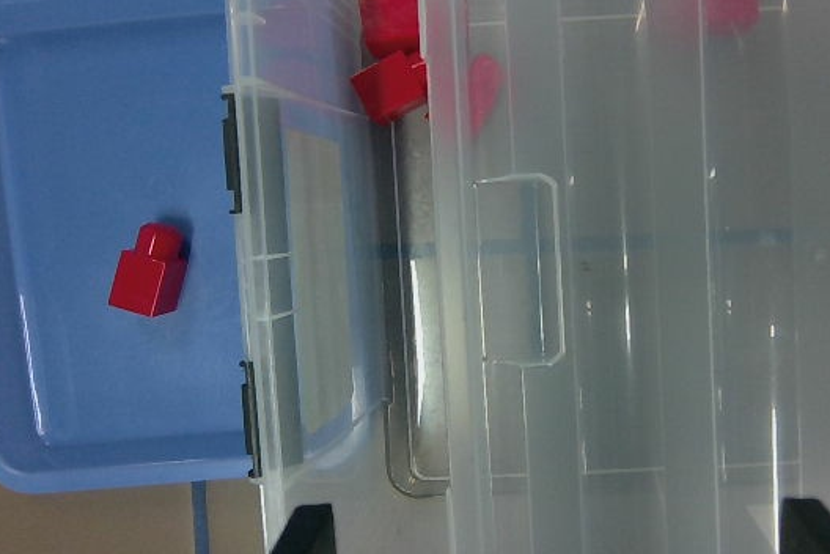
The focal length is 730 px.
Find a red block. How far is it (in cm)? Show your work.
Location: (148, 282)
Edges: (139, 314), (164, 224)
Apparent span = √((164 - 139)² + (314 - 224)²) = 93 px
Real span ≈ 6.0 cm
Distance = focal length × real span / apparent span = 730 × 6.0 / 93 = 47.1 cm
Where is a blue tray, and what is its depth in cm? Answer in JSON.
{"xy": [109, 397], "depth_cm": 50.2}
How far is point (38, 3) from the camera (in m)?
0.466
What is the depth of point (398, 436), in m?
0.498
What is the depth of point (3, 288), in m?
0.490
